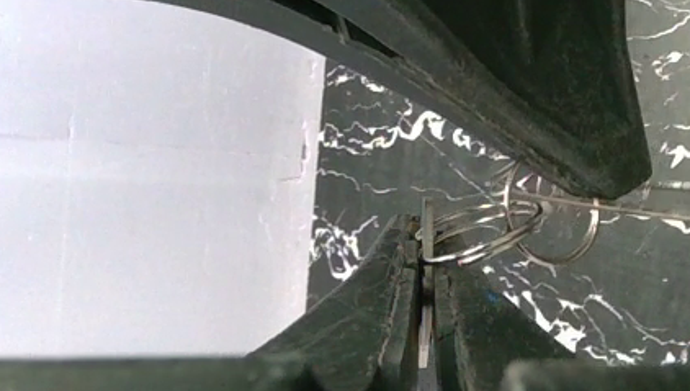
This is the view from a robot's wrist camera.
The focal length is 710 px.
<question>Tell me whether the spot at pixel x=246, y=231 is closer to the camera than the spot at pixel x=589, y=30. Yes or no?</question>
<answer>no</answer>
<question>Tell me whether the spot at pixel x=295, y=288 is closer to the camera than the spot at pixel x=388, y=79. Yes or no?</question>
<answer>no</answer>
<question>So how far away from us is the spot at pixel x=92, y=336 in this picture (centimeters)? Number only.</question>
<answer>69.7</answer>
